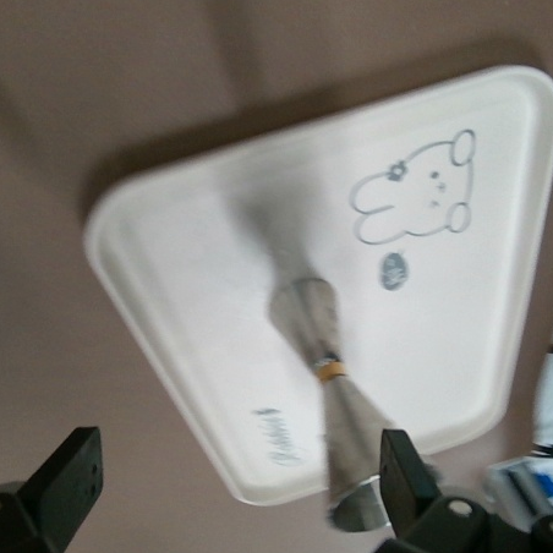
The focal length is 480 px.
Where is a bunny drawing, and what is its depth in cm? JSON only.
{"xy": [414, 202], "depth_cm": 23.8}
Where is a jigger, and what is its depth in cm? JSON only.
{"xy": [328, 401], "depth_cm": 21.1}
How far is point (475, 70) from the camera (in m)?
0.20
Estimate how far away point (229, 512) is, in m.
0.41
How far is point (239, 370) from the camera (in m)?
0.29
